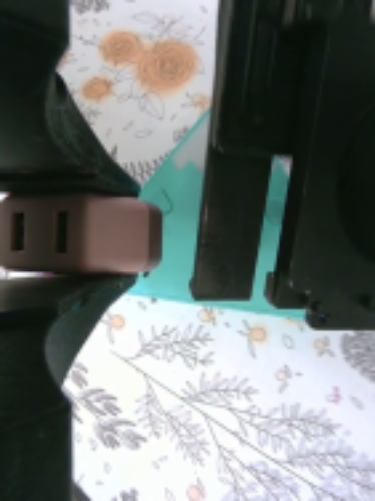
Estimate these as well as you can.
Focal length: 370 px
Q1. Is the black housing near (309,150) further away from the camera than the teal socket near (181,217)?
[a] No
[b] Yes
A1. [a]

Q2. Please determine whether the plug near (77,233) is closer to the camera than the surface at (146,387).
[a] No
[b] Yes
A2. [b]

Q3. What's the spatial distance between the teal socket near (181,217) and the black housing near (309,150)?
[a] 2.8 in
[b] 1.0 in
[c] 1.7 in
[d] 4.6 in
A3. [d]

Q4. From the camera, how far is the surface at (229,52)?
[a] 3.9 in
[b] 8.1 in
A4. [a]

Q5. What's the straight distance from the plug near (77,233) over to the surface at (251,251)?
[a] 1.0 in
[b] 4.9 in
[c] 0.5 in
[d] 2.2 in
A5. [d]

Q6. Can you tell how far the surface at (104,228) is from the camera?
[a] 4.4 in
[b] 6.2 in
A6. [a]

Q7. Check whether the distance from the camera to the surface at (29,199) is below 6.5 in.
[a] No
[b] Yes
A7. [b]

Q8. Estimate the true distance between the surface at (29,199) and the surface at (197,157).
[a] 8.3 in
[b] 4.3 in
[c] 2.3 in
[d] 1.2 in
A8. [b]

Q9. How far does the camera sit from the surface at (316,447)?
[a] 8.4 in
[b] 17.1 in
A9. [a]

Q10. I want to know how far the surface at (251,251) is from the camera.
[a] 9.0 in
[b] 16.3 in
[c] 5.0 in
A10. [c]

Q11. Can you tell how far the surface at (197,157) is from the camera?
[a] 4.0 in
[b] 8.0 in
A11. [b]

